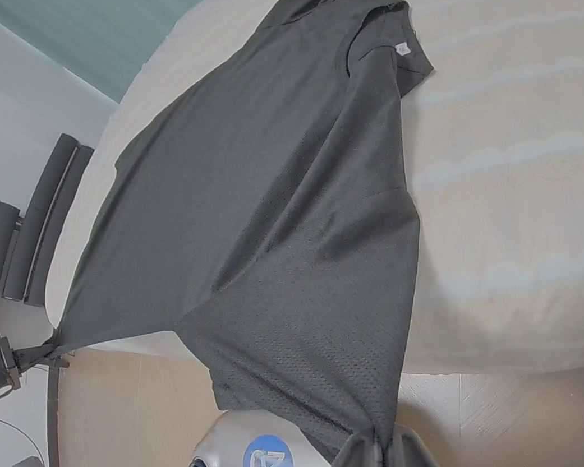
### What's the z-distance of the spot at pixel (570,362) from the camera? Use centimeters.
It's about 11.8 cm away.

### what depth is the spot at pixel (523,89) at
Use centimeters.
The camera is 15.7 cm from the spot at pixel (523,89).

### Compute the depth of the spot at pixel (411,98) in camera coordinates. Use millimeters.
213 mm, roughly.

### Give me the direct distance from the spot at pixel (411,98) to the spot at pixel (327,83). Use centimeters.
I'd say 9.6 cm.

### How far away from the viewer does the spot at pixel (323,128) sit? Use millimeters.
243 mm, roughly.

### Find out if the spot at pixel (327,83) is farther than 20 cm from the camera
yes

